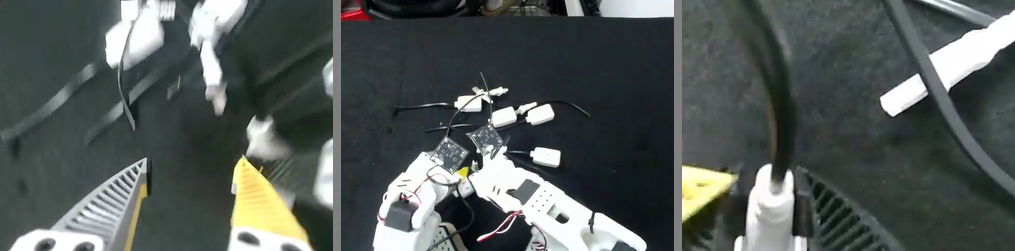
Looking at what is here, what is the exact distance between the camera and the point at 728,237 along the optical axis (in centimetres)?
10.2

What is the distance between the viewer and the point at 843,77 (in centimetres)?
15.7

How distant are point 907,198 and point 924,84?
0.126 feet

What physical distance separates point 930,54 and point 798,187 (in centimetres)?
6.8

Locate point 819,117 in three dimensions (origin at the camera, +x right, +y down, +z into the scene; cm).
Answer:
(-1.0, -0.3, 15.6)

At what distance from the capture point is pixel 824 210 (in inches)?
4.47

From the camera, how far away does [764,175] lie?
11.9 centimetres

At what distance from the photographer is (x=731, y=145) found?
0.157m

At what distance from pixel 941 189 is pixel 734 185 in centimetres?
6.8

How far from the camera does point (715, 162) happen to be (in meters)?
0.157

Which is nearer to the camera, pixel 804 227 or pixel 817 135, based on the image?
pixel 804 227

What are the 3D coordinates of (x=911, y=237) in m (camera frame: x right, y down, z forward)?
(0.020, 0.036, 0.146)

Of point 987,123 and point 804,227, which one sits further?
point 987,123

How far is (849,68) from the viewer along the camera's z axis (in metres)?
0.157

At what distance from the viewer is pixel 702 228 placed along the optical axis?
0.102 metres

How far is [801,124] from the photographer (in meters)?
0.156

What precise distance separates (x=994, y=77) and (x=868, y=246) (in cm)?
8.0

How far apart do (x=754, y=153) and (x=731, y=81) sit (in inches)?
1.15

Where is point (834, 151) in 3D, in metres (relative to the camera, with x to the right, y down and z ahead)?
(-0.005, 0.009, 0.153)

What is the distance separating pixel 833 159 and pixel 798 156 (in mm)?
12

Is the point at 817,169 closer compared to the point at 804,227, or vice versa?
the point at 804,227
